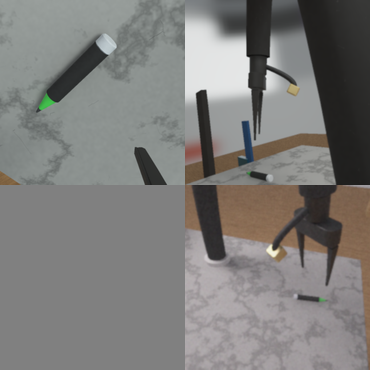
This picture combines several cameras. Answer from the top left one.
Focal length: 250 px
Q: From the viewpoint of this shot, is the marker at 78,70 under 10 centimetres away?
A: No
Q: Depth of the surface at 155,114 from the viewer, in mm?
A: 265 millimetres
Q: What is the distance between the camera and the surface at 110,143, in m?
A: 0.286 metres
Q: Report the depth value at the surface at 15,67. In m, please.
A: 0.228 metres
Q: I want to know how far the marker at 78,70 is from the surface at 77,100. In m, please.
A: 0.045 metres
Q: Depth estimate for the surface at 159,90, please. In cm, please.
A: 24.8 centimetres
